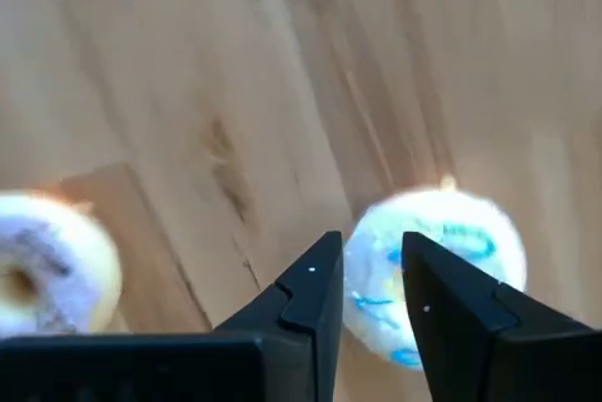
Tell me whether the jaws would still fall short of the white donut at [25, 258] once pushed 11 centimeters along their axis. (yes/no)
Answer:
no
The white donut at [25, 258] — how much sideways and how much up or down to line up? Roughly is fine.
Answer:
15 centimeters left, 4 centimeters down
